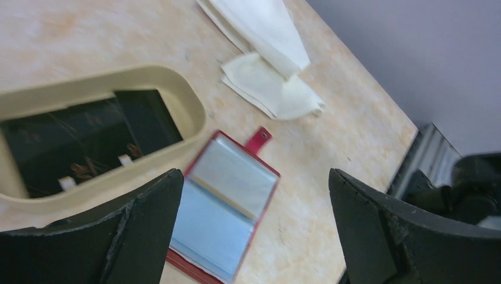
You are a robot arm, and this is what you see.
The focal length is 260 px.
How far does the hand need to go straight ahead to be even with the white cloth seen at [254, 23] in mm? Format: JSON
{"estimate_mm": 353}
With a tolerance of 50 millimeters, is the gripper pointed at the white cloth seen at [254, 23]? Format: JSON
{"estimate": false}
